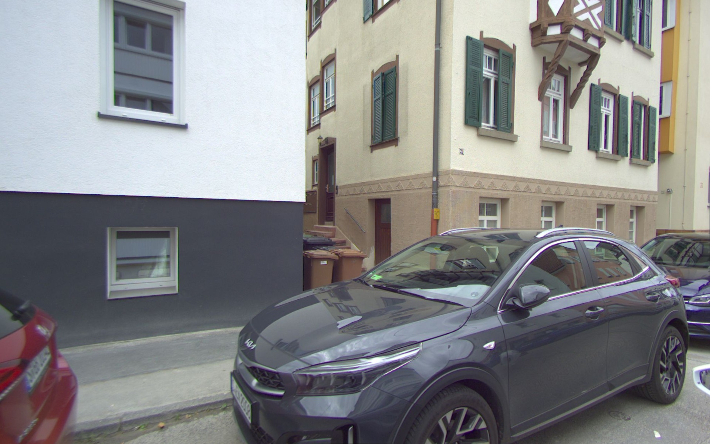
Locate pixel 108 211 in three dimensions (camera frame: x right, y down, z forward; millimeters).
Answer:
(-2803, -143, 4088)

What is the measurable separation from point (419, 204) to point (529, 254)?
514 centimetres

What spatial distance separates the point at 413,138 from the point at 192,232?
16.5 ft

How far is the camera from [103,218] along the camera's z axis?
4032mm

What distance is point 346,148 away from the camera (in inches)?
406

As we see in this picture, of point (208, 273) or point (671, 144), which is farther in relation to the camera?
point (671, 144)

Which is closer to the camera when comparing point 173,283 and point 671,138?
point 173,283

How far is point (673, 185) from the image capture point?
1357 cm

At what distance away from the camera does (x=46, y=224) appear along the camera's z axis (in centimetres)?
378

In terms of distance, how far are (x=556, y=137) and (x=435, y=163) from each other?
3.97 meters

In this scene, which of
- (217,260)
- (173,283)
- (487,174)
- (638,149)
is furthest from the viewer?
(638,149)

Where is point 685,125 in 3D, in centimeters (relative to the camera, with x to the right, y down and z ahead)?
(1194, -348, 1327)

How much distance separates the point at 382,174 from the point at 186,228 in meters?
5.29

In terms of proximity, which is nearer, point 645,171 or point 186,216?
point 186,216

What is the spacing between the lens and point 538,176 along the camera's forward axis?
8480 mm

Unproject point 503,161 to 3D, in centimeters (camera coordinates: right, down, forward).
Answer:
(313, -130, 784)

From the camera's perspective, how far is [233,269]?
15.7ft

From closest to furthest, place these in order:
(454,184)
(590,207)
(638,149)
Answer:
1. (454,184)
2. (590,207)
3. (638,149)

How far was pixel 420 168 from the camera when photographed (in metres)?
7.64

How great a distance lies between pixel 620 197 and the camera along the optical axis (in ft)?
34.8

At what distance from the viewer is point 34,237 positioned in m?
3.76

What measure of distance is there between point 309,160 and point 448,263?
9474mm

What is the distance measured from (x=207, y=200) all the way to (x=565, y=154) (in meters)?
8.44
